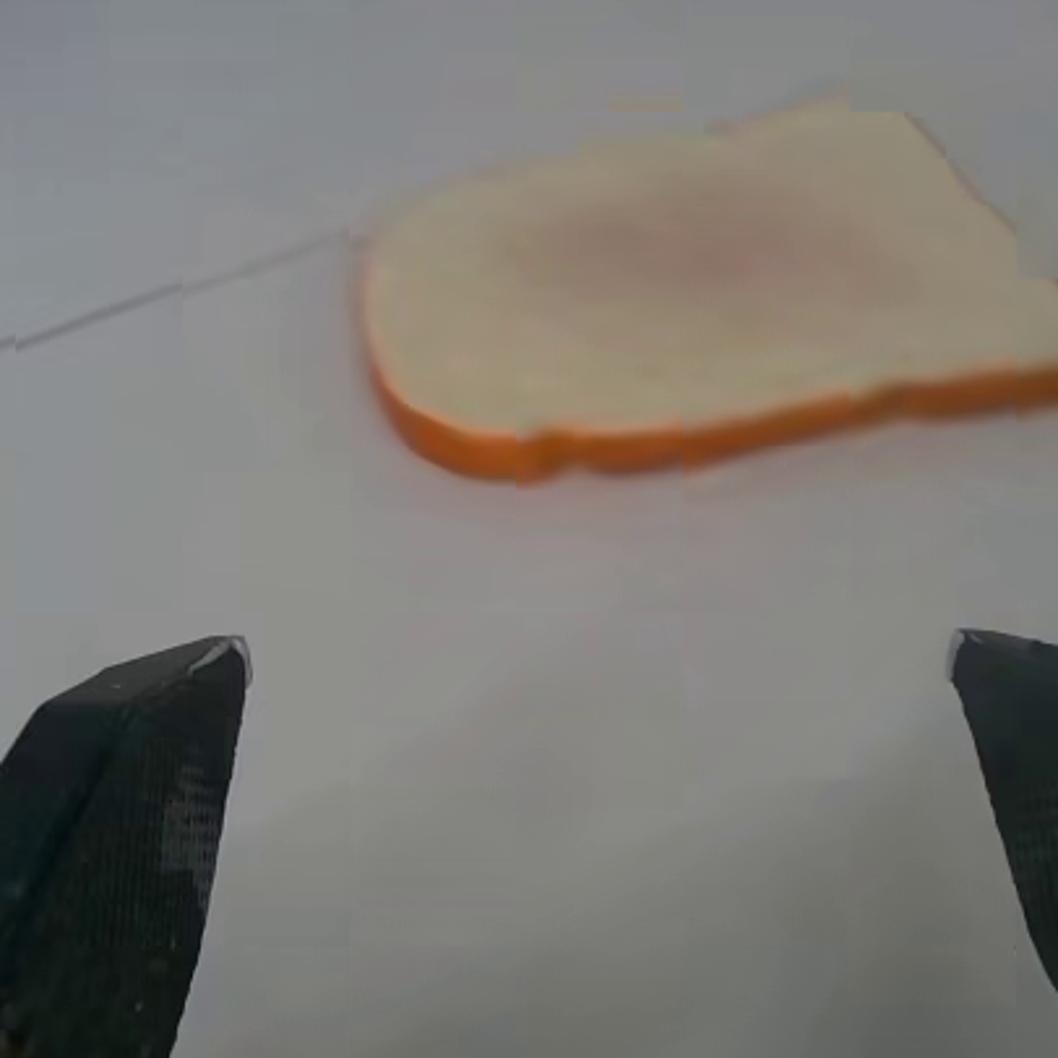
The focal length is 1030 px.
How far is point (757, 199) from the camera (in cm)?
23.3
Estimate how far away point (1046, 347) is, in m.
0.19
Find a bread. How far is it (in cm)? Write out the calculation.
Pixel: (699, 298)
Edge pixels: (365, 348), (1018, 240)
Size in pixels = sqrt((1018 - 365)**2 + (348 - 240)**2) = 662 px
Actual size ~ 13.9 cm
Distance from the camera = focal length * actual size / size in pixels = 1030 * 13.9 / 662 = 21.6 cm
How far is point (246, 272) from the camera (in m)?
0.25
